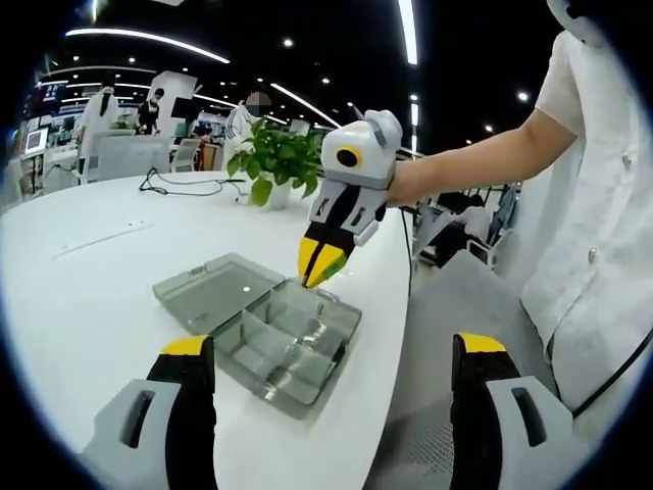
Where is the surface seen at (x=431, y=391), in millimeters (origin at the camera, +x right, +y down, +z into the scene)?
(119, 175, 191)

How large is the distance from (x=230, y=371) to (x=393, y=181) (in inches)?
11.21

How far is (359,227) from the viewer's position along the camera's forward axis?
0.219 meters

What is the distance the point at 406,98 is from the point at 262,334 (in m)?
4.813

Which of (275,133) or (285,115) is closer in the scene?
(275,133)

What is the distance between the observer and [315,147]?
0.686 metres

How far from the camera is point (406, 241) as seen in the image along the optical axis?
34.24 inches

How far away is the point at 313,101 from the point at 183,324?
5.620 m

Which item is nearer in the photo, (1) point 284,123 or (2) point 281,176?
(2) point 281,176

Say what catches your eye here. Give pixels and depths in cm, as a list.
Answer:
- box (267, 331): 20.5 cm

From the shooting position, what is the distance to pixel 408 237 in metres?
0.953

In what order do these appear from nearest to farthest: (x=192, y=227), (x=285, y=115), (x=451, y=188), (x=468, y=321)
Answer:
(x=468, y=321) → (x=451, y=188) → (x=192, y=227) → (x=285, y=115)

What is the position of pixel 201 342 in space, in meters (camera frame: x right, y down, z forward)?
(-0.062, 0.048, 0.082)

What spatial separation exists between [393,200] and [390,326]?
0.210 meters

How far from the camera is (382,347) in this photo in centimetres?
28.4

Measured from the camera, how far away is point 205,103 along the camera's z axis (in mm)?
3901

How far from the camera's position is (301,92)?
4.203 metres

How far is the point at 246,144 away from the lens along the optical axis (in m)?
0.640
